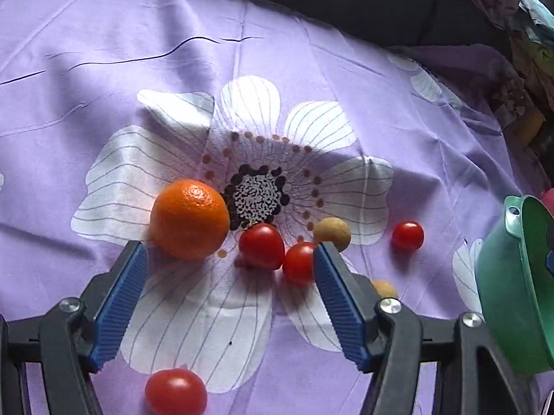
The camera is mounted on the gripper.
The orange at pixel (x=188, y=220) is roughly 4.3 cm across.
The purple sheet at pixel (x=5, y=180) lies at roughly 16.4 cm from the camera.
